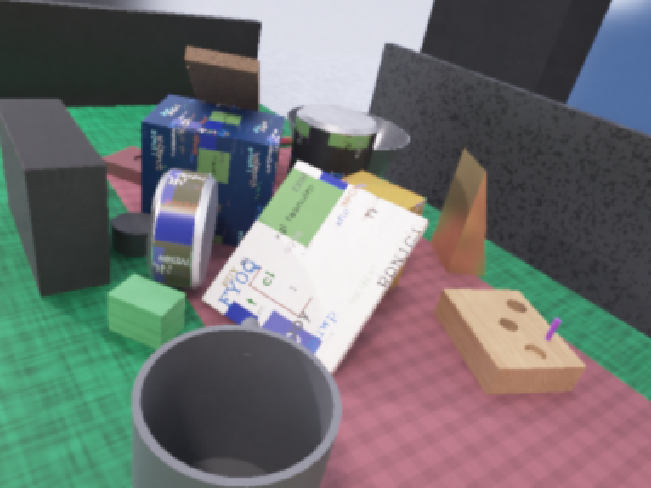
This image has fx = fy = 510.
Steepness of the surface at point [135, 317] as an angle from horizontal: 90°
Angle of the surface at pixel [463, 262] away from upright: 0°
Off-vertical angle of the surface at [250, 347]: 0°
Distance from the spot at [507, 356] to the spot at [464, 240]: 0.14 metres
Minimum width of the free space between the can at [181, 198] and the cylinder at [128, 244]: 0.01 metres
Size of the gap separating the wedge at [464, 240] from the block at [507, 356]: 0.05 metres
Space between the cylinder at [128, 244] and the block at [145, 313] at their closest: 0.06 metres
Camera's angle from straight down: 61°
